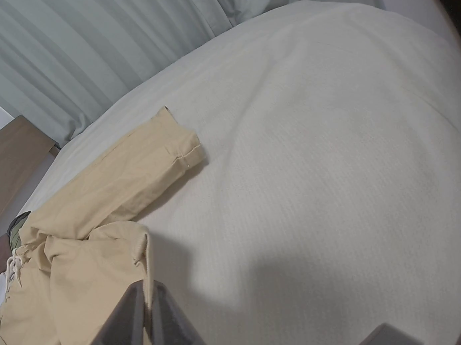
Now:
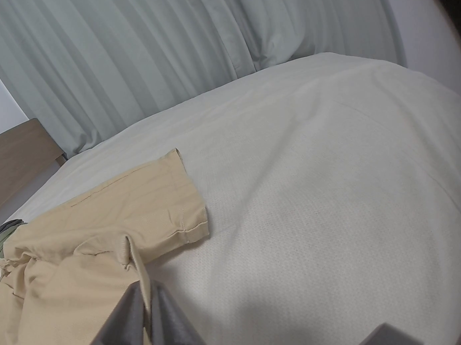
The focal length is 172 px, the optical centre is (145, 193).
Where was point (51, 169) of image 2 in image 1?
[47, 161]
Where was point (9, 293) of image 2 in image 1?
[34, 274]
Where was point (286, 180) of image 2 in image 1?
[268, 106]
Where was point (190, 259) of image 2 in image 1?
[194, 185]
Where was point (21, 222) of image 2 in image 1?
[30, 213]
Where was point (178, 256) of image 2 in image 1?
[183, 186]
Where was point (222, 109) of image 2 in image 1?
[204, 66]
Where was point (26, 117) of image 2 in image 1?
[11, 117]
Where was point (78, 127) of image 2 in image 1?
[65, 115]
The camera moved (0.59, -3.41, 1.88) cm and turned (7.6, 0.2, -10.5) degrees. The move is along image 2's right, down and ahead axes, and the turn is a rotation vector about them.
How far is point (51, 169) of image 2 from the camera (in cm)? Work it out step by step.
Same point in image 1: (47, 161)
Lens distortion: too large to triangulate
Estimated depth ≈ 126.1 cm
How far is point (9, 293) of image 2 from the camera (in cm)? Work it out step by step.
Same point in image 1: (34, 274)
Lens distortion: too large to triangulate
Estimated depth ≈ 19.0 cm
